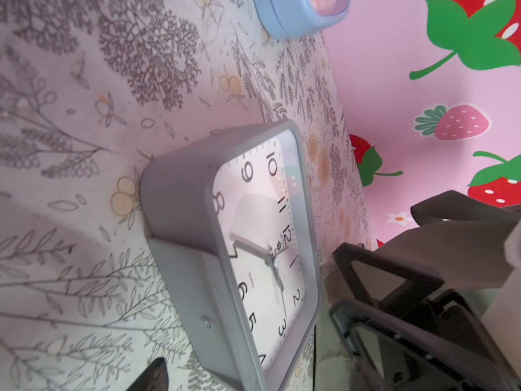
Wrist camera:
Q: gripper pushed 10 centimetres where it points... still short of the alarm clock near (x=300, y=4)? (Y/N)
A: Y.
Q: From what the wrist cam shows, up or down to be dead-on the alarm clock near (x=300, y=4)? Tell me briefly.
A: Up, as the camera sees it.
Q: which way to nudge the arm for the alarm clock near (x=300, y=4), left or right
Tell me briefly.
A: My answer: right.
